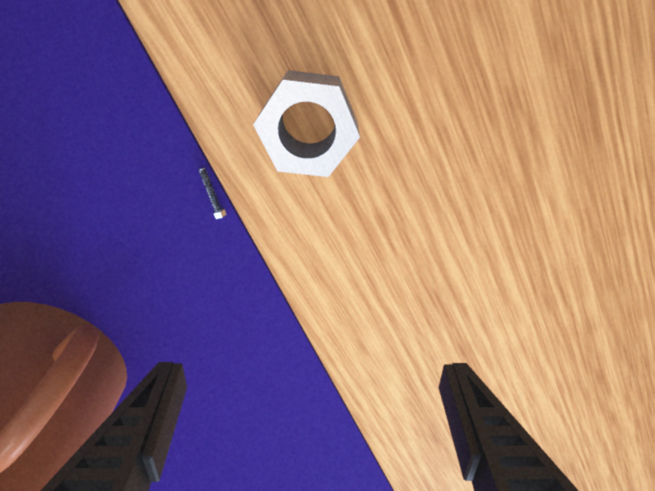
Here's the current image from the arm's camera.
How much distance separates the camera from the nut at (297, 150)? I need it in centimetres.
16.9 cm.
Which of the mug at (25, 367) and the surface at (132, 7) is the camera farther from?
The mug at (25, 367).
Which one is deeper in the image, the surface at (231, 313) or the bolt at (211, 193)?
The surface at (231, 313).
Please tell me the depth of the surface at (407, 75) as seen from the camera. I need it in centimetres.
16.5 cm.
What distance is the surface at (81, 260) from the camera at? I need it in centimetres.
20.6 cm.
